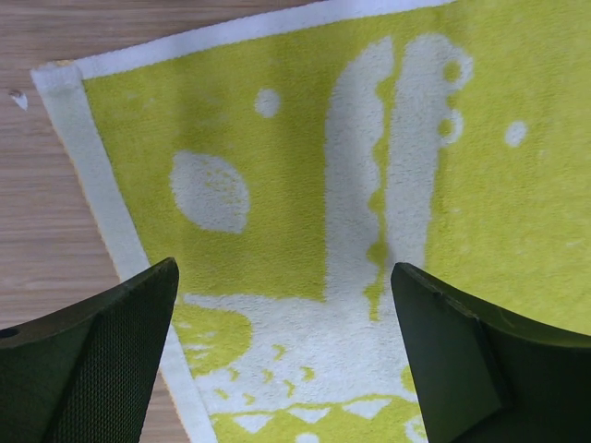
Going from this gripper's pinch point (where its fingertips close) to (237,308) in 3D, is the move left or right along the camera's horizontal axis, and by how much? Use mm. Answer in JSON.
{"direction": "left", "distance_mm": 25}

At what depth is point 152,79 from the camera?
128 millimetres

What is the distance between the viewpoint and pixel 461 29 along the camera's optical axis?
12.4 cm

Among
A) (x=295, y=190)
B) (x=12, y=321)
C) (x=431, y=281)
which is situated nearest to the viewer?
(x=431, y=281)

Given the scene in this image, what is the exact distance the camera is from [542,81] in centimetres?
13.2

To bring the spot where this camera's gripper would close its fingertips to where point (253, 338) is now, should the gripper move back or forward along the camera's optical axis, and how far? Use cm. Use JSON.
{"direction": "forward", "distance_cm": 3.2}

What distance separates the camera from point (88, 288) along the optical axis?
0.165 m

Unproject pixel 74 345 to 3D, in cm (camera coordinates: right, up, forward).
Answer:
(-4.7, -2.6, 7.6)

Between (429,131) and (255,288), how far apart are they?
0.100m

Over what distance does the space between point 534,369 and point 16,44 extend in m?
0.172

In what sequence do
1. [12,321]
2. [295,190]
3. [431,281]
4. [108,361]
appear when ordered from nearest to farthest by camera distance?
[108,361]
[431,281]
[295,190]
[12,321]

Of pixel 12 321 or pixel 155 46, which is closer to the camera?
pixel 155 46

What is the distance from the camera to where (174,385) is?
19.3 centimetres

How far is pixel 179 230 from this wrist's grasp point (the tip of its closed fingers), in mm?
49

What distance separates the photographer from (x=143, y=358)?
11.3 centimetres

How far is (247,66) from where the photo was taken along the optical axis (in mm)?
127

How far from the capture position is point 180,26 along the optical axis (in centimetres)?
12.1

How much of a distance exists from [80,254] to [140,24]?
0.098m

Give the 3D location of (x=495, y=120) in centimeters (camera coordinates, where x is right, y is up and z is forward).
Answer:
(7.6, 3.9, 13.8)

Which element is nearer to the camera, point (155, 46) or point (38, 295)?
point (155, 46)

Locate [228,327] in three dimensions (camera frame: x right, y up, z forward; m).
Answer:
(-0.033, -0.051, 0.178)

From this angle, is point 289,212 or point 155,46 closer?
point 155,46

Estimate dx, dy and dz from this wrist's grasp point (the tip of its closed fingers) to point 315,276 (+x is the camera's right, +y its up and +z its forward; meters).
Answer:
(0.012, -0.006, 0.017)

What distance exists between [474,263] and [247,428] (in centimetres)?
15.7

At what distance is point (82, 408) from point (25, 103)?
0.110 metres

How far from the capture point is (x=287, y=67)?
12.7 centimetres

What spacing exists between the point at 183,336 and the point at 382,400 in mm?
117
